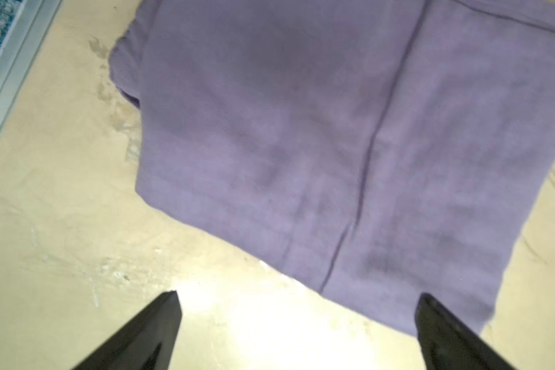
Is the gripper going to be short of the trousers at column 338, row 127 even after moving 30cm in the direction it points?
Nope.
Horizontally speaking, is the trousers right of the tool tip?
Yep.
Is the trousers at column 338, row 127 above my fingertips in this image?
Yep.
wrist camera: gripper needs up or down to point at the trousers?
Up.
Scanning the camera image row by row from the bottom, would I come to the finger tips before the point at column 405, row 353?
Nope.
